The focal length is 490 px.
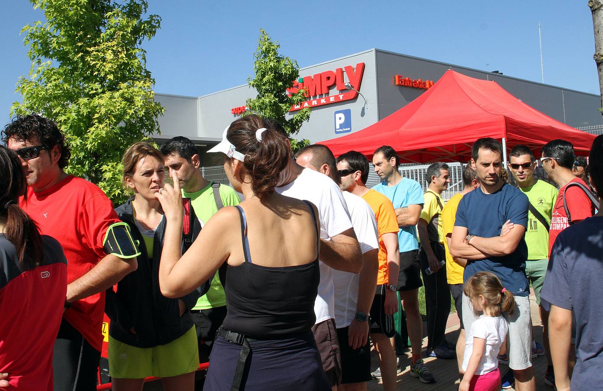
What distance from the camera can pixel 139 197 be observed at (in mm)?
3148

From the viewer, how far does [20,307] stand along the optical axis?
1.82 m

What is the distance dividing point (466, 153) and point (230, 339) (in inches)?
366

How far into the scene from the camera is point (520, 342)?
357 centimetres

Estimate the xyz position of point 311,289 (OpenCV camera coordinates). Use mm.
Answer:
(40, 378, 1972)

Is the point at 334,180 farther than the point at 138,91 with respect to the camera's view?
No

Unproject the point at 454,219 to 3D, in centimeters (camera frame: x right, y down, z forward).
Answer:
(140, 22, 450)

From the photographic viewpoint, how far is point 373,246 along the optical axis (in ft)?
9.82

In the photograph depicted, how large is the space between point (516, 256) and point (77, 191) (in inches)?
118

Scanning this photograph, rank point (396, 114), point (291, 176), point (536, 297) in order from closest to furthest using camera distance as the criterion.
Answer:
point (291, 176) < point (536, 297) < point (396, 114)

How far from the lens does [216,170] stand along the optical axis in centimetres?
1691

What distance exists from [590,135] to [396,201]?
5223 millimetres

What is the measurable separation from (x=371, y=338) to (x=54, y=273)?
9.07 ft

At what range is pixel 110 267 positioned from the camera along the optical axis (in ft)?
8.03

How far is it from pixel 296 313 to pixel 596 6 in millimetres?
2384

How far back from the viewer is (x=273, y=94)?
1745 centimetres

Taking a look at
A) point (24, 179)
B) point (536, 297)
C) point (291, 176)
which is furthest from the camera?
point (536, 297)

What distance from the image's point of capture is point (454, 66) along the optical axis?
25234 mm

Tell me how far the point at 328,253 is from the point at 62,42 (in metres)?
9.41

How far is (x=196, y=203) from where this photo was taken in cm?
387

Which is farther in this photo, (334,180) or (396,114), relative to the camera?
(396,114)

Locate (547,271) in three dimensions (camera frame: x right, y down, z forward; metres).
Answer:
(1.08, 0.33, 2.16)

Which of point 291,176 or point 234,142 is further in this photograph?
point 291,176
